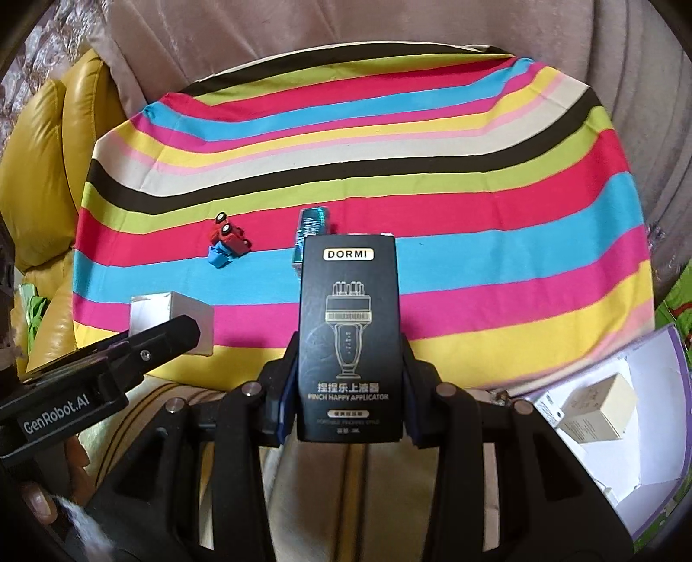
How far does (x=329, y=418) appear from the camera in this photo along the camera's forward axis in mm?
82

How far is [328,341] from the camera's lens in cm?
9.2

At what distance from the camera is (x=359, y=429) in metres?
0.081

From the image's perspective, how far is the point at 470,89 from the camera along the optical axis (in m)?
0.414

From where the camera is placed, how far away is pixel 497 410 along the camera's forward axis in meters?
0.067

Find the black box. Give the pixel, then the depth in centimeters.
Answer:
(349,342), 9.2 centimeters

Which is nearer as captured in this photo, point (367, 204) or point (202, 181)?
point (367, 204)

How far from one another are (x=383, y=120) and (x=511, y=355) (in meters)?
0.430

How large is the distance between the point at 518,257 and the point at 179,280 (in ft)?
1.216

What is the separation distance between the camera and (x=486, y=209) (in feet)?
0.891

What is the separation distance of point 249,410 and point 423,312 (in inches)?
6.71

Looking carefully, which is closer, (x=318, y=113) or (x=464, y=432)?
(x=464, y=432)

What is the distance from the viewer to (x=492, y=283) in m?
0.217

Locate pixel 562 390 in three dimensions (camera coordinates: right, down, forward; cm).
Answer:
(17.5, 10.0, 15.0)

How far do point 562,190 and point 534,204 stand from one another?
4.7 centimetres

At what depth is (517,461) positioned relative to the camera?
0.046m

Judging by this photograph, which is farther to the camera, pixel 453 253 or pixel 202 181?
pixel 202 181

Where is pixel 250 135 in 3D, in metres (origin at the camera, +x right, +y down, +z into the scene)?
(-0.207, -0.277, 0.474)
